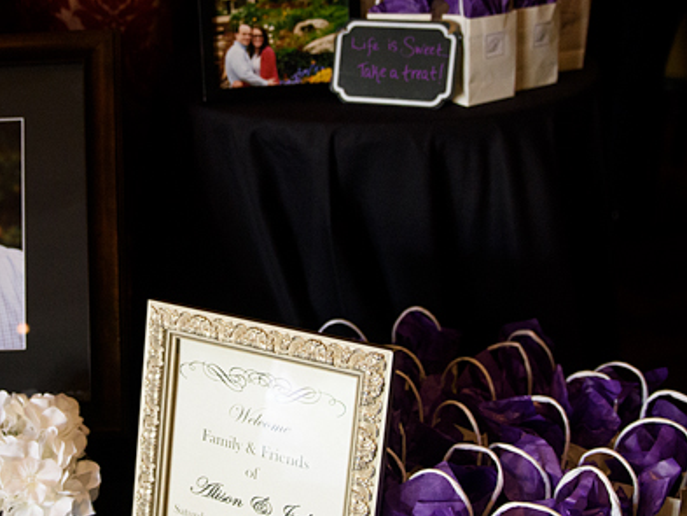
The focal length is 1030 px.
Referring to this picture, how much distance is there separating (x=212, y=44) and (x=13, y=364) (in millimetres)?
551

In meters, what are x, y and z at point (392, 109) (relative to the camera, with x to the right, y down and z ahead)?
(0.07, -0.21, 1.48)

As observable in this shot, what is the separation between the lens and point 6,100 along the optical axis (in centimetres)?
130

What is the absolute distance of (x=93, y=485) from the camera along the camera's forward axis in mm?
1079

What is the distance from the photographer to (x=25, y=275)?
1.27m

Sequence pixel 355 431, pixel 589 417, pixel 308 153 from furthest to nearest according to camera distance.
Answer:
pixel 308 153, pixel 589 417, pixel 355 431

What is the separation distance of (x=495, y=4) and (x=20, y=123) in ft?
2.19

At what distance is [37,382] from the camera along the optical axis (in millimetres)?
1263

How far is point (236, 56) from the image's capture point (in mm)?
1506

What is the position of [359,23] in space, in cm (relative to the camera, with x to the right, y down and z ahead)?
(2, -33, 147)

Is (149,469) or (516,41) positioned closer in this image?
(149,469)

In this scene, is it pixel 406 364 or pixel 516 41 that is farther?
pixel 516 41

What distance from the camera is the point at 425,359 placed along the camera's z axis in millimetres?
1242

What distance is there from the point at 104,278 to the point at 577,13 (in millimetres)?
873

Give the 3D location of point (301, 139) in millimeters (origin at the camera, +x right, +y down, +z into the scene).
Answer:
(-58, -163, 1416)

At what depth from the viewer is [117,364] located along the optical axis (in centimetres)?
128

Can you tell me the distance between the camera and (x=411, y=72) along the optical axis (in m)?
1.46

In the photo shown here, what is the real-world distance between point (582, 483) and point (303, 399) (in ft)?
0.86

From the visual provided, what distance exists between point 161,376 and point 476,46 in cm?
68

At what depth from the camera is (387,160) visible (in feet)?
4.64

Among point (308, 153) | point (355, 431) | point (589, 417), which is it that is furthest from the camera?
point (308, 153)

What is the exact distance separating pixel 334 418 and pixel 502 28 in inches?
28.0
